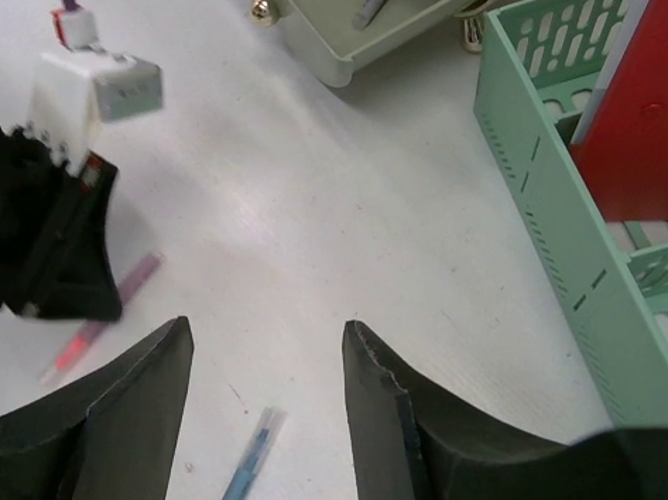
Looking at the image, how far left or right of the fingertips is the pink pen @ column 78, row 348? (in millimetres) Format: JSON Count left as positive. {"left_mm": 143}
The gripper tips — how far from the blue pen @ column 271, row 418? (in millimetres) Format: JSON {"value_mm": 205}
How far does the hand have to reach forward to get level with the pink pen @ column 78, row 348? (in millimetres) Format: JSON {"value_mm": 121}
